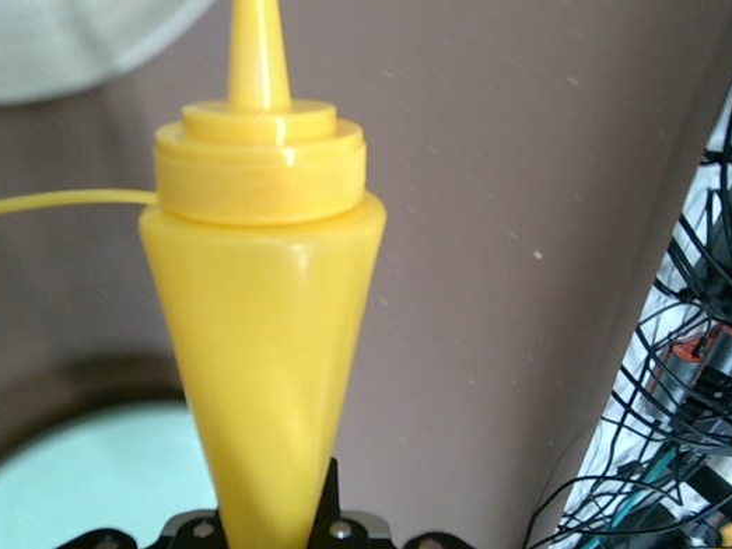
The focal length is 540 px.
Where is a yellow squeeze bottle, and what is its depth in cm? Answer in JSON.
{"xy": [262, 228], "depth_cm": 8.4}
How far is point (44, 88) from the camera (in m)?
0.185
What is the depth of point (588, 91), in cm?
32.4
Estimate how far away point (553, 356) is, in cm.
46.9
